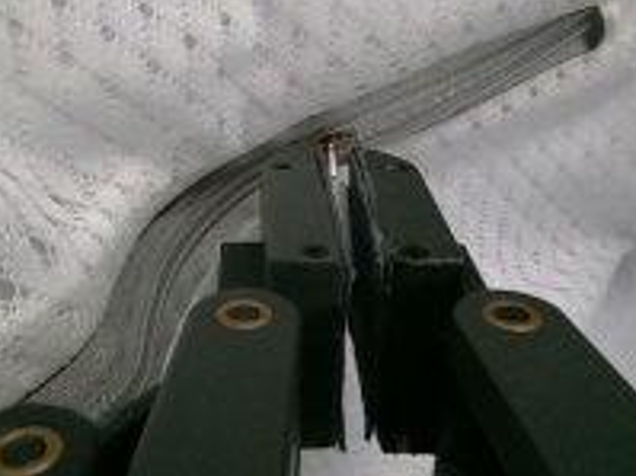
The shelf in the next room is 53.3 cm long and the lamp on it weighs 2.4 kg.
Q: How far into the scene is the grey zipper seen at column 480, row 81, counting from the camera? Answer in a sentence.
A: The estimated depth of the grey zipper seen at column 480, row 81 from the camera is 6.3 in.
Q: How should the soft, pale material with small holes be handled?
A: Hold it gently and keep it flat so that it doesn't snag or tear.
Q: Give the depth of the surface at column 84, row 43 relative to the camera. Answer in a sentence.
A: Relative to the camera, the surface at column 84, row 43 sits at a depth of 4.4 in.
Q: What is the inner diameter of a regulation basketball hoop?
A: 18 inches (about 46 cm)
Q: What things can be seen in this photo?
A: White fabric, a grey zipper, black gripper jaws
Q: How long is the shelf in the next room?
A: 53.3 cm
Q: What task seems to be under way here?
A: Working a zipper
